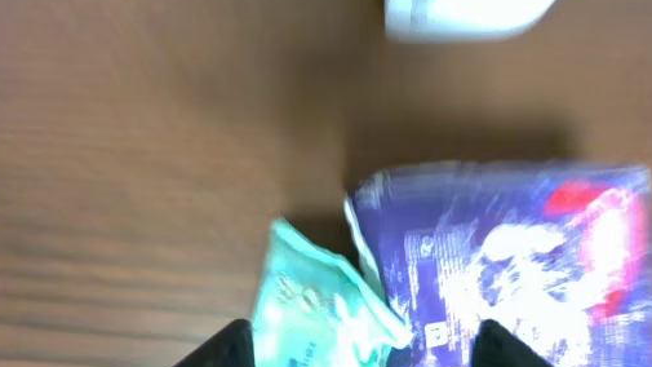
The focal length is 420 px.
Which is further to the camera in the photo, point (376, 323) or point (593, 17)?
point (593, 17)

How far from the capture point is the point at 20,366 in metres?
0.210

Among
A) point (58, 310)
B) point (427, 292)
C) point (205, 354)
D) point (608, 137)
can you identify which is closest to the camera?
point (205, 354)

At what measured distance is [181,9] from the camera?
22.7 centimetres

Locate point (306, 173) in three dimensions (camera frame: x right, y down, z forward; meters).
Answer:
(-0.010, -0.005, 0.224)

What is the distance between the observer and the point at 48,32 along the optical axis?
22.3 centimetres

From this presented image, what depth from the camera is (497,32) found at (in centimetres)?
23.4

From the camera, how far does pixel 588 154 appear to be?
0.233 m

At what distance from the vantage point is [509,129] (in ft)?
0.761

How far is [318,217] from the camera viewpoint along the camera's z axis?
0.223 meters

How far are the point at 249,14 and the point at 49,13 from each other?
99mm

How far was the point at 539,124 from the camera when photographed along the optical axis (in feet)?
0.764

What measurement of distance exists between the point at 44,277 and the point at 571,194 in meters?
0.250

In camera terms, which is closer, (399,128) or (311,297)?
(311,297)

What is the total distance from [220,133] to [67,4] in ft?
0.328

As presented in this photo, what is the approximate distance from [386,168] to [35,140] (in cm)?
17.7

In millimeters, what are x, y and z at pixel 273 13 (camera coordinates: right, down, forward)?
(-28, -91, 230)

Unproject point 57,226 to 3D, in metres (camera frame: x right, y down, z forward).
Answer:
(-0.132, 0.021, 0.216)

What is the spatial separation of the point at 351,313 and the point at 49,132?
6.83 inches

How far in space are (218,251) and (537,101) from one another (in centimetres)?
19.6

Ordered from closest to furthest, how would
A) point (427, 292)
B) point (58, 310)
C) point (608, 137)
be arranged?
point (427, 292) < point (58, 310) < point (608, 137)

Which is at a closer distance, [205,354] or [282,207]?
[205,354]

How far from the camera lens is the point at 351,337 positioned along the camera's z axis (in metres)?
0.176
